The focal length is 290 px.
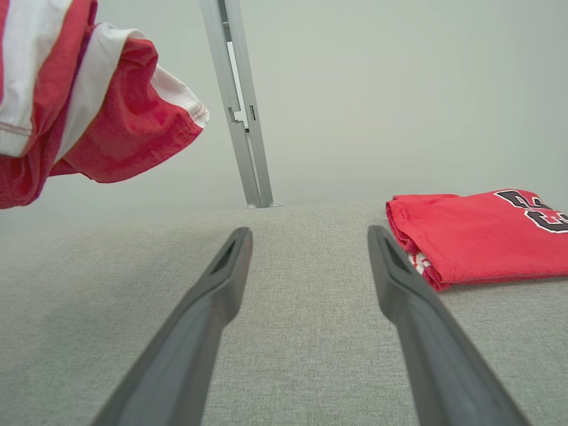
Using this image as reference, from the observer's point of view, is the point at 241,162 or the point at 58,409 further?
the point at 241,162

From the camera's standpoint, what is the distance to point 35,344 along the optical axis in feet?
0.96

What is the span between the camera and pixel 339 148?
29.16 inches

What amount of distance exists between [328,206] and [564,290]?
30.7 cm

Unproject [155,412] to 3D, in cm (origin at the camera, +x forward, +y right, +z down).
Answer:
(5.3, -2.3, 3.6)

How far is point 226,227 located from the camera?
45.5cm

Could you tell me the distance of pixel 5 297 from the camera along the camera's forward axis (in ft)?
1.21

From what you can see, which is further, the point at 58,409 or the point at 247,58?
the point at 247,58

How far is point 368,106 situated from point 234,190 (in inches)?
16.50

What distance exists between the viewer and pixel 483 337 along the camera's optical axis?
22.8 centimetres

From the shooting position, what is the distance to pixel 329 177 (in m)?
0.78

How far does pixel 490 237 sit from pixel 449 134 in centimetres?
47.5

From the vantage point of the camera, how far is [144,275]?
1.193ft

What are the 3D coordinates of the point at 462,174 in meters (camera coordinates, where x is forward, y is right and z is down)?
(0.729, 0.461, -0.098)

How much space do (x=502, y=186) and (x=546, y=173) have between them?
109mm

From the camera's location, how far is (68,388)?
245 mm

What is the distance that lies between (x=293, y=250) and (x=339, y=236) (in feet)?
0.21

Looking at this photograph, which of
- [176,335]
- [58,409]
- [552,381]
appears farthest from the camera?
[58,409]

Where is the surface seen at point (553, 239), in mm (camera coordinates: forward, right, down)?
(290, 287, 28)

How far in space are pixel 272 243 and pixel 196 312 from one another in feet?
1.04

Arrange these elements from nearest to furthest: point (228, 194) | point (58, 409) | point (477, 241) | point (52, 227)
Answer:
point (58, 409)
point (477, 241)
point (52, 227)
point (228, 194)

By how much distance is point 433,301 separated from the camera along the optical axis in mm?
73

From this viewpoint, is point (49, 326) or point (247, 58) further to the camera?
point (247, 58)
